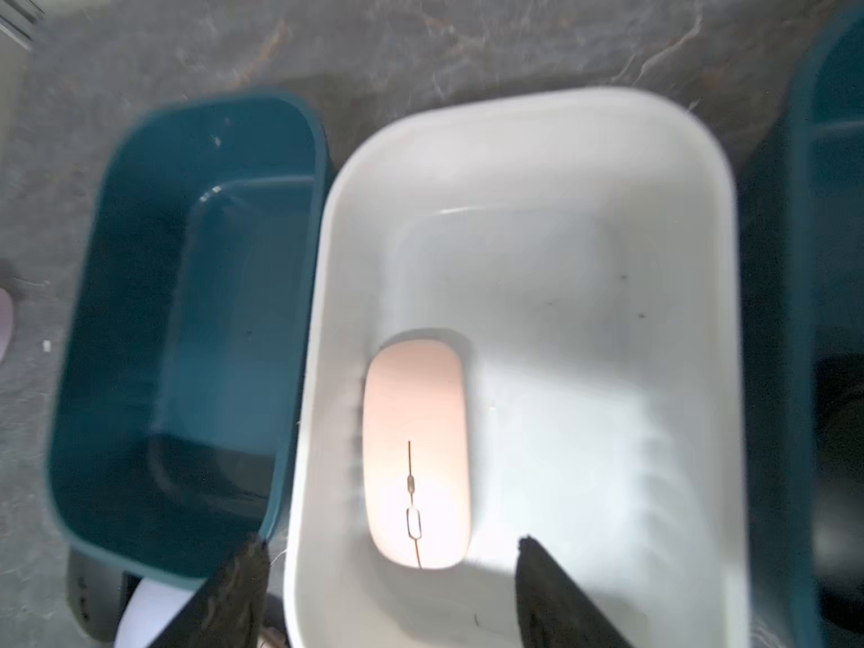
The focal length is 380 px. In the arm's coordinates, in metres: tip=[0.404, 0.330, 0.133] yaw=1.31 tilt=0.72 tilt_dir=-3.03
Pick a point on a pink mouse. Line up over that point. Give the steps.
Pink mouse: pixel (417, 451)
Where the gripper would land: (454, 492)
Error right in the picture ≈ -0.017 m
Error up in the picture ≈ 0.017 m
Picture right, in the arm's axes = (cos(yaw), sin(yaw)) = (cos(1.31), sin(1.31)) = (0.258, 0.966)
Picture up, in the arm's axes = (-sin(yaw), cos(yaw)) = (-0.966, 0.258)
Move = error right × picture right + error up × picture up = -0.017 × (0.258, 0.966) + 0.017 × (-0.966, 0.258) = (-0.021, -0.012) m
Target = tip + move = (0.404, 0.330) + (-0.021, -0.012) = (0.383, 0.318) m
Length of the move = √((-0.021)² + (-0.012)²) = 0.024 m
Lined up already (within 0.02 m)? 0.024 ≥ 0.02, so no
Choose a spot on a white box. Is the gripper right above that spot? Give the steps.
White box: pixel (518, 106)
Where the gripper would land: (454, 492)
Error right in the picture ≈ 0.037 m
Error up in the picture ≈ 0.147 m
Picture right, in the arm's axes = (cos(yaw), sin(yaw)) = (cos(1.31), sin(1.31)) = (0.258, 0.966)
Picture up, in the arm's axes = (-sin(yaw), cos(yaw)) = (-0.966, 0.258)
Move = error right × picture right + error up × picture up = 0.037 × (0.258, 0.966) + 0.147 × (-0.966, 0.258) = (-0.132, 0.074) m
Target = tip + move = (0.404, 0.330) + (-0.132, 0.074) = (0.272, 0.404) m
Length of the move = √((-0.132)² + 0.074²) = 0.151 m
Lined up (within 0.02 m)? 0.151 ≥ 0.02, so no
